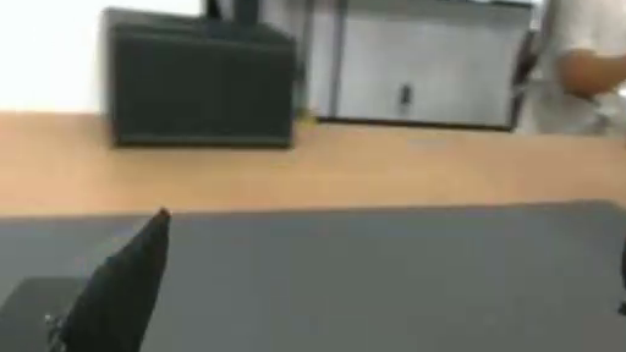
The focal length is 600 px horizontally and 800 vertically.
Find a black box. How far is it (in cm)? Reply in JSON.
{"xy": [187, 80], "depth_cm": 62.3}
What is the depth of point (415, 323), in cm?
41.4
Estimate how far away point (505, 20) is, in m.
3.525
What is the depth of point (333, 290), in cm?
43.6
